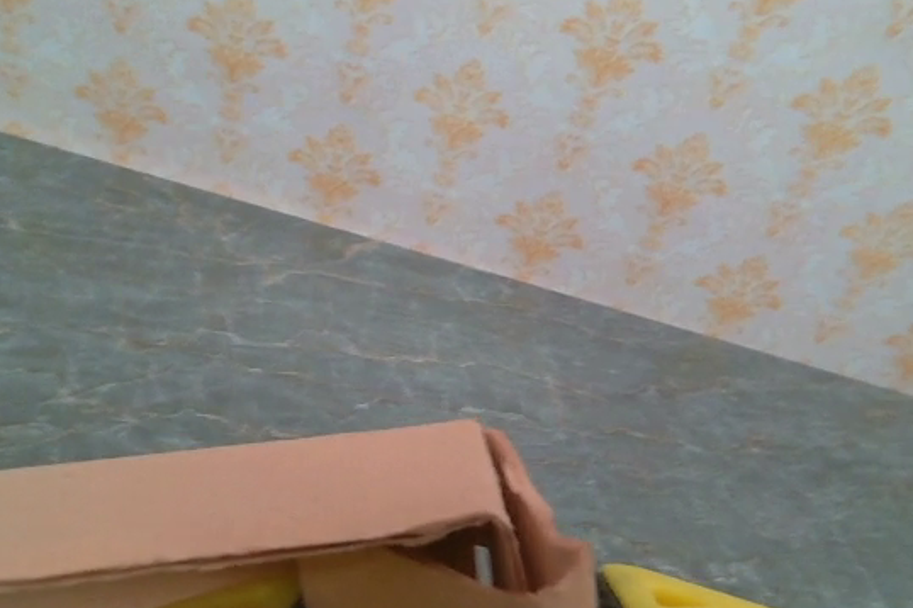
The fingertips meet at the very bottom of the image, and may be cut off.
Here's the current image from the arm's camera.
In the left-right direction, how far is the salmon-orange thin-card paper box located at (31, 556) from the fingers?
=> 2.0 inches to the left
